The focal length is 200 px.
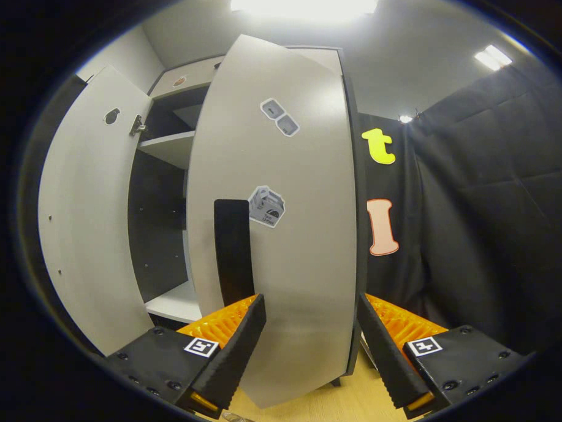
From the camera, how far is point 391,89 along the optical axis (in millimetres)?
958

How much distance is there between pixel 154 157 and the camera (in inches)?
18.81

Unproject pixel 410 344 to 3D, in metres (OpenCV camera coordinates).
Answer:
(0.057, 0.072, 0.054)

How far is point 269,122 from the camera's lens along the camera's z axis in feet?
1.051

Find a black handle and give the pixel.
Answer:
(232, 252)

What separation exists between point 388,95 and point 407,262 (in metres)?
1.284

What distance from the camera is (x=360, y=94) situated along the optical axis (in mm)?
1025

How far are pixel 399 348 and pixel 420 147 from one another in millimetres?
1260

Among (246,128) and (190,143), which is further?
(190,143)

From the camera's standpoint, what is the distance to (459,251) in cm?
59.5

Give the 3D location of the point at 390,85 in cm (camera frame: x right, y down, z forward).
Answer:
(72.0, -102.6, 93.6)

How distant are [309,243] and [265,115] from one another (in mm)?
275

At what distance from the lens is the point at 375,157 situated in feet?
3.179

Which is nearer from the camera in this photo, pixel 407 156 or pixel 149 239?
pixel 149 239

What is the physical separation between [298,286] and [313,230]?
0.113 m

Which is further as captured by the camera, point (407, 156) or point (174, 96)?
point (407, 156)

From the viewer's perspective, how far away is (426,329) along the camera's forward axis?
0.067 meters

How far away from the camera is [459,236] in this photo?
1.999ft
